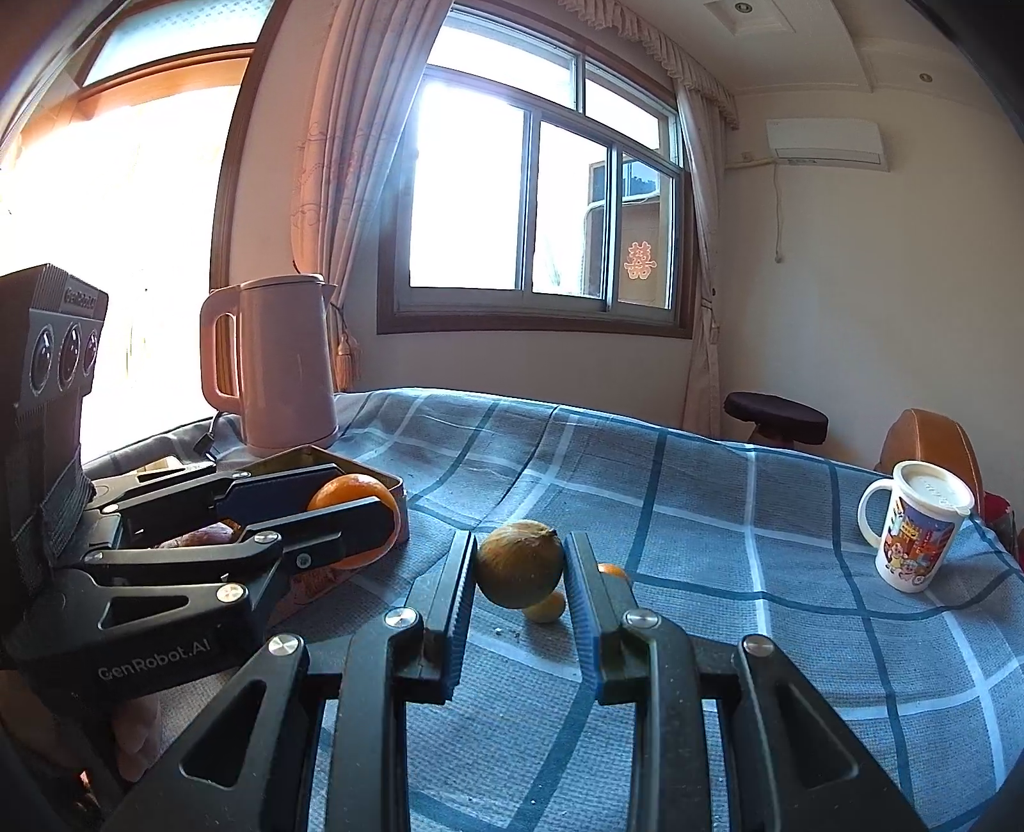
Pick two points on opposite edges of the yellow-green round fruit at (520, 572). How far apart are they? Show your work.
True size ≈ 2.6 cm
Edge pixels: (509, 523), (529, 607)
Size in the image = √((529 - 509)² + (607 - 523)²) = 86 px
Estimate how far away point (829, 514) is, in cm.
30.1
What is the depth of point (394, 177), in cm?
102.7
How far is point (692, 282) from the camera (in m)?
2.069
